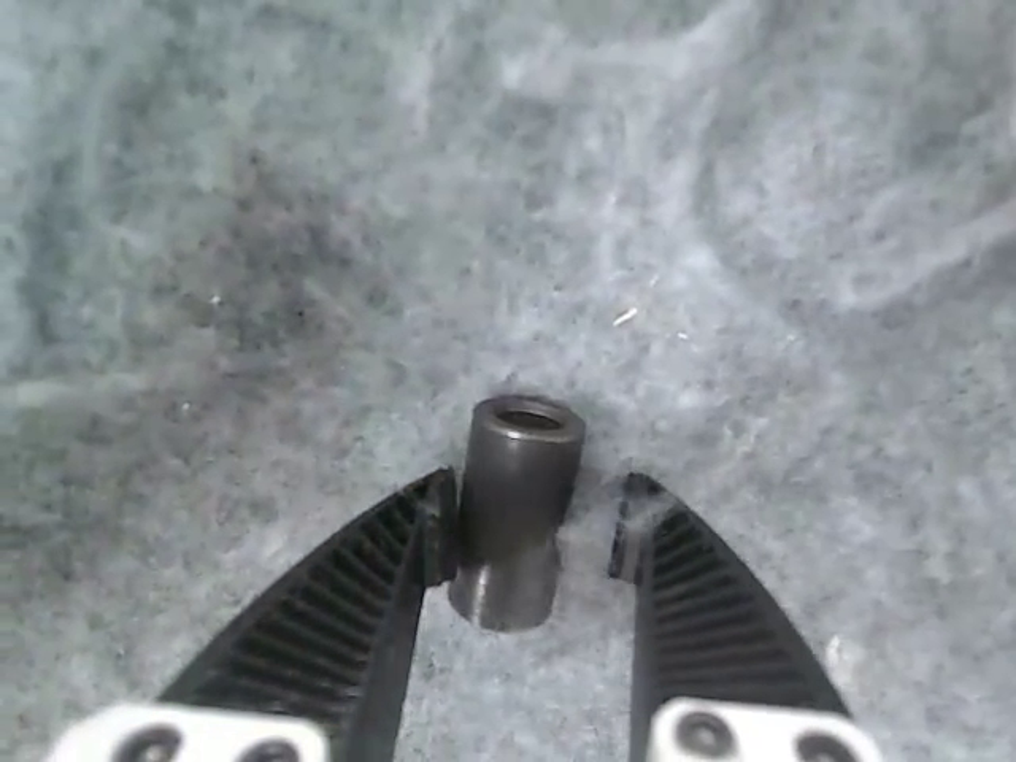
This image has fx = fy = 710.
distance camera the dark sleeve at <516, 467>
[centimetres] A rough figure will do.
11 cm
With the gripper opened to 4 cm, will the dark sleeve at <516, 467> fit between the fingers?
yes
